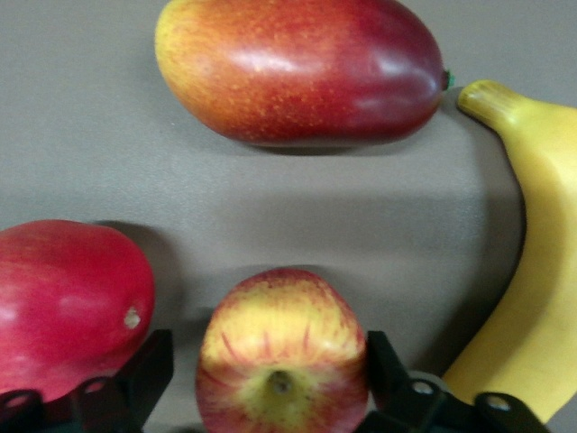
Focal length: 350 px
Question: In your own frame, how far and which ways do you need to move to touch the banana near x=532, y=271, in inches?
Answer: right 4.9 in / up 1.5 in / forward 0.2 in

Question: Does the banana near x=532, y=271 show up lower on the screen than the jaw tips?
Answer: no

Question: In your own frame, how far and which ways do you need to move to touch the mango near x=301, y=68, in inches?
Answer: right 0.6 in / up 4.7 in / back 1.2 in

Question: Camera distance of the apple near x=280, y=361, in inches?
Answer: 4.8 in

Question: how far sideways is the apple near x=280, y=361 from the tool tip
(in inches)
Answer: right 0.3 in

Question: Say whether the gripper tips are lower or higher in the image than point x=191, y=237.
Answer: lower

